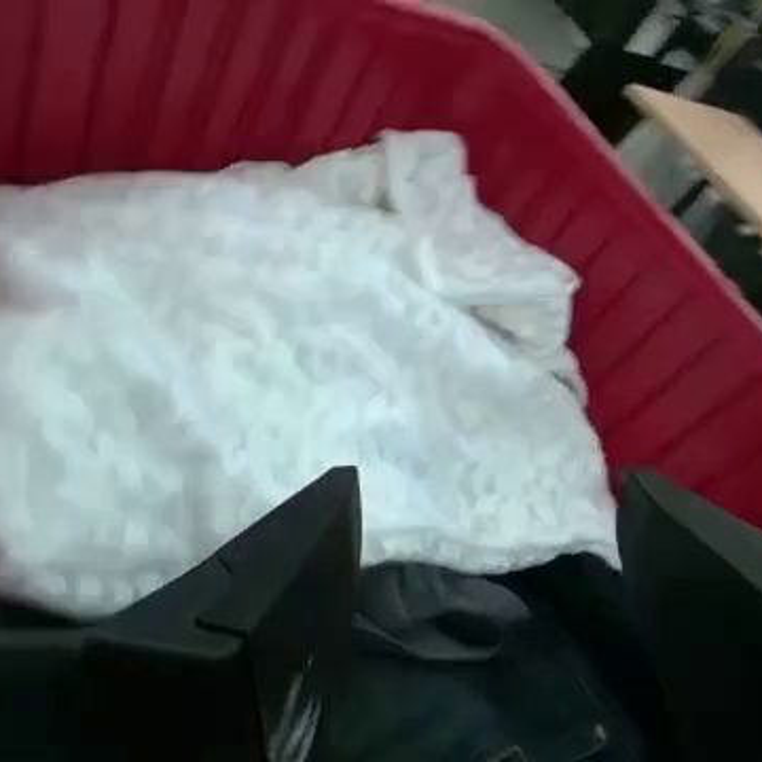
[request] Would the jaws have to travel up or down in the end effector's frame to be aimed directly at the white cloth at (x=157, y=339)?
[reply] Shift down.
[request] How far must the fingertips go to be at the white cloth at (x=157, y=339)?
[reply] Estimated at 8.4 inches.
